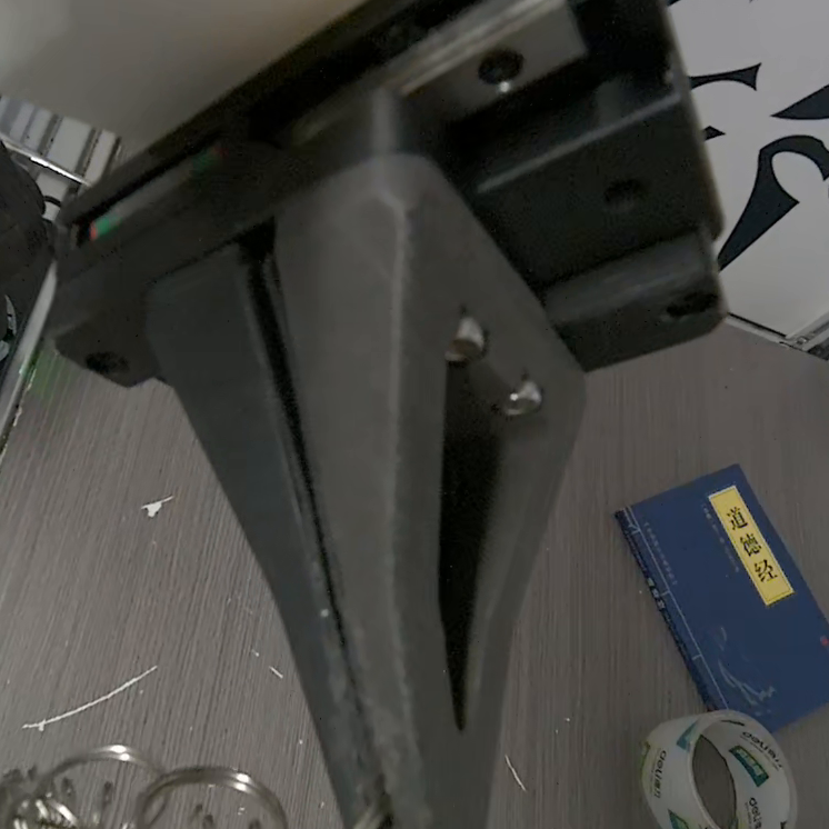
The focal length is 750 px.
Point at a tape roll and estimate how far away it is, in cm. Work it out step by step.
Location: (762, 821)
Endpoints: (646, 801), (790, 775)
Apparent span = sqrt((790 - 646)**2 + (801 - 775)**2) = 146 px
Actual span ~ 10.3 cm
Depth = focal length * actual span / apparent span = 750 * 10.3 / 146 = 52.9 cm
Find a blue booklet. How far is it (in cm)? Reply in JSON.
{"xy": [770, 665], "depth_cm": 57.7}
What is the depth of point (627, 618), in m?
0.573
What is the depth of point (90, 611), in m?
0.458
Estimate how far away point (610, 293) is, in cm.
12.1
